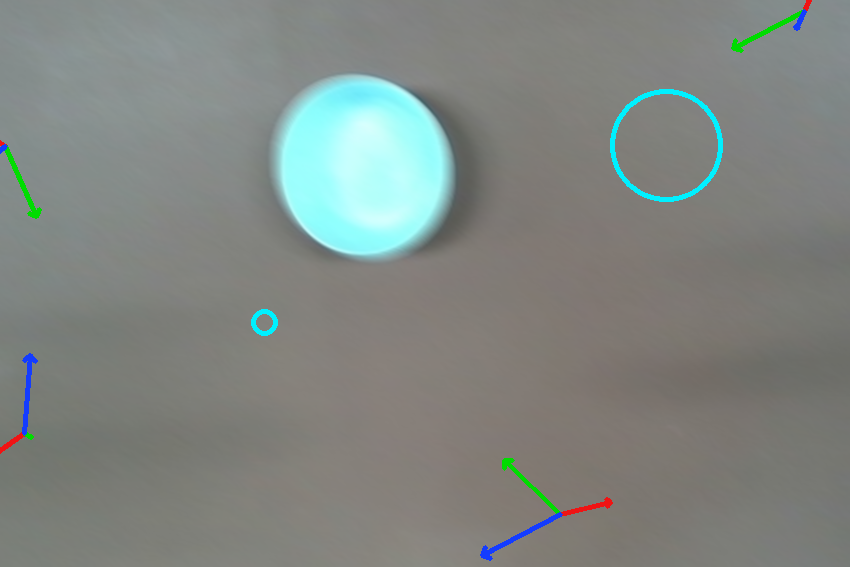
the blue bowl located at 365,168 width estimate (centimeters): 12.2
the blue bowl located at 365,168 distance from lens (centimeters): 50.4
